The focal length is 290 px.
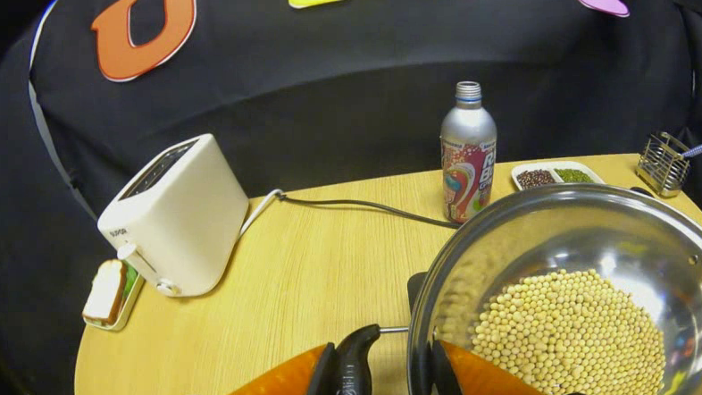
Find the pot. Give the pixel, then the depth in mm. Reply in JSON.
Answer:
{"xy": [582, 255], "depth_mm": 172}

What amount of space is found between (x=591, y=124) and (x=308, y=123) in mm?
587

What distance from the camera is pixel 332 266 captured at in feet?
1.054

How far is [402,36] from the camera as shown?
0.420 metres

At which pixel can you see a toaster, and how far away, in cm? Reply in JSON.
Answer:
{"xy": [175, 215], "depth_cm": 27.9}

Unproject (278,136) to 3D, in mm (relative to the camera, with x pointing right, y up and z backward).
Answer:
(-142, 135, -530)

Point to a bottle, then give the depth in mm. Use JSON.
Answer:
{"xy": [467, 152], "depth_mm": 265}

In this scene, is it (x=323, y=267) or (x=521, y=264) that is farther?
(x=323, y=267)

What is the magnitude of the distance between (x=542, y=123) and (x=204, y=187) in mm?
593

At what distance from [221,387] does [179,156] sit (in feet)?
1.099

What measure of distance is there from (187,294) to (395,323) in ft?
0.878

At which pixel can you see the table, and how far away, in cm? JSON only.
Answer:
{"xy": [305, 272], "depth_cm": 32.3}

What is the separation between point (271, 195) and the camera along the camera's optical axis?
1.531ft

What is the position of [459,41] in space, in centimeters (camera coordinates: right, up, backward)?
(17.6, 32.1, -41.0)

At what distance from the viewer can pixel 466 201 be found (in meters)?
0.309

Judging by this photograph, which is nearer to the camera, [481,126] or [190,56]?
[481,126]

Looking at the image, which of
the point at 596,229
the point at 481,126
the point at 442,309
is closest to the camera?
the point at 442,309

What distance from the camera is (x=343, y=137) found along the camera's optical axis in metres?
0.526

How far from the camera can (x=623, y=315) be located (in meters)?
0.125

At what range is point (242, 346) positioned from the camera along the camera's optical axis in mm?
249

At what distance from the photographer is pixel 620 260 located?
0.501 ft
